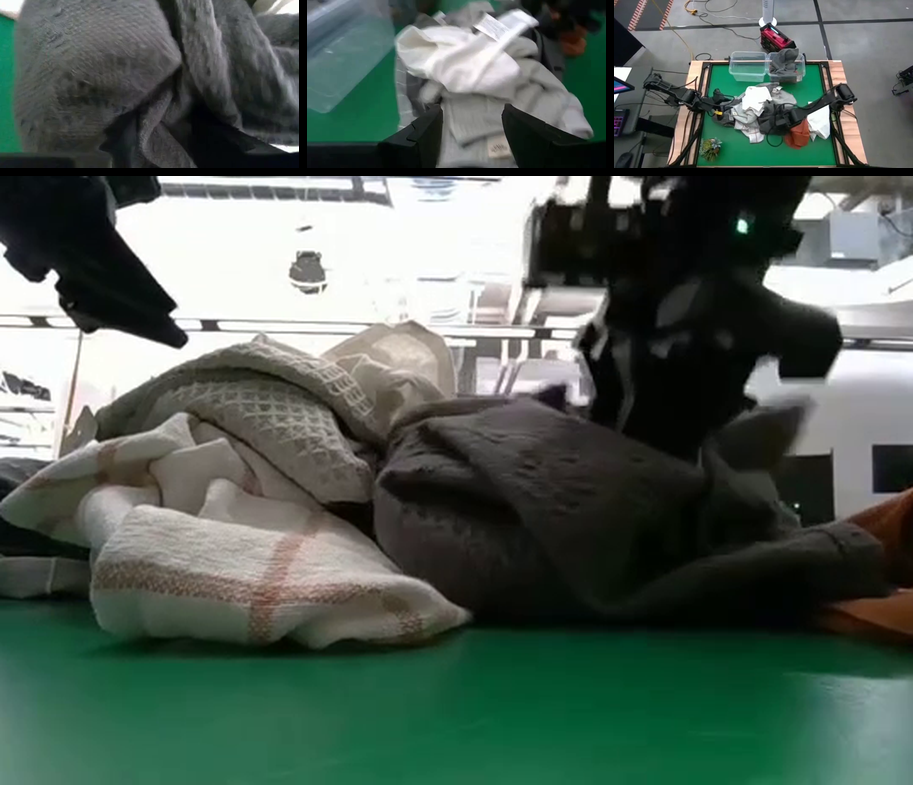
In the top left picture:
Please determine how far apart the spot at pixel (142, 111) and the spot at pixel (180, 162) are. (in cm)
approx 3.3 centimetres
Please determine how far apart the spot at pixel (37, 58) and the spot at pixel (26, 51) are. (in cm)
approx 0.9 centimetres
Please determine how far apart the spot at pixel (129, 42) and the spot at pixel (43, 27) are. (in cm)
approx 4.0 centimetres
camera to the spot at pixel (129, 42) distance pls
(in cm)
Maybe 7.3 centimetres.
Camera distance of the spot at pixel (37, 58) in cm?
7.7 centimetres or so.
